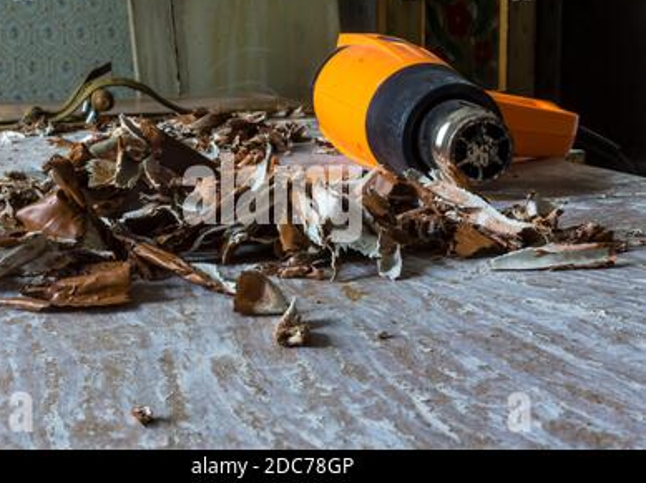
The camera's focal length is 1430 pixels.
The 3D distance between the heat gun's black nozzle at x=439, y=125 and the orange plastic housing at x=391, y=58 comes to 99 mm.
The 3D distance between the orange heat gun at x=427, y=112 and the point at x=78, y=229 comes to 219 mm.
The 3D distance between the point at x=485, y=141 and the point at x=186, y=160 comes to 160 mm.
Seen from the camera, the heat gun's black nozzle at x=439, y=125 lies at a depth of 757 mm.
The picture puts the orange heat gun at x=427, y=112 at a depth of 774 mm.
